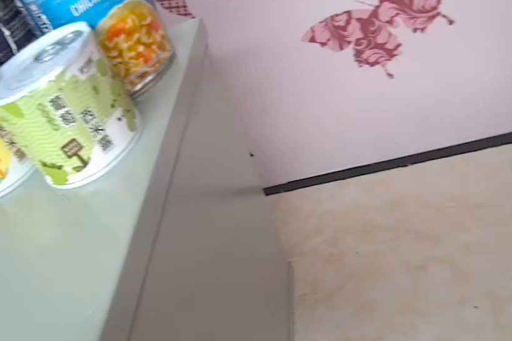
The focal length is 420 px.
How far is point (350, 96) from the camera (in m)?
0.629
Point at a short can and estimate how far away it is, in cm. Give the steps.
Location: (54, 92)
Edges: (19, 144), (113, 75)
Size in pixels = √((113 − 19)² + (144 − 75)²) = 117 px
Actual size ≈ 6.5 cm
Depth = focal length × actual size / size in pixels = 420 × 6.5 / 117 = 23.3 cm
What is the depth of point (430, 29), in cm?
55.8
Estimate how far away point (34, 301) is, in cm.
20.5
